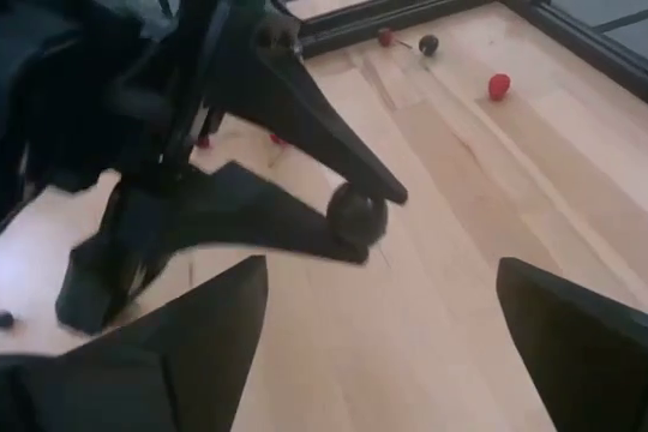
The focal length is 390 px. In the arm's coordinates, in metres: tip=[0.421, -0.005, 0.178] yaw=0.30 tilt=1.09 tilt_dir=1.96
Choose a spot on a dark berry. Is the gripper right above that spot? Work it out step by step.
Dark berry: at (354, 216)
Where the gripper would land: below the image
Gap right in the image: about -0.013 m
Gap up in the image: about 0.041 m
Image right, in the arm's axes = (cos(yaw), sin(yaw)) = (cos(0.30), sin(0.30)) = (0.955, 0.296)
Image up, in the arm's axes = (-sin(yaw), cos(yaw)) = (-0.296, 0.955)
Move = gap right * image right + gap up * image up = -0.013 * (0.955, 0.296) + 0.041 * (-0.296, 0.955) = (-0.025, 0.035) m
Target = tip + move = (0.421, -0.005) + (-0.025, 0.035) = (0.396, 0.030) m
Length of the move = sqrt((-0.025)^2 + 0.035^2) = 0.043 m
Lined up (within 0.02 m)? 0.043 >= 0.02, so no
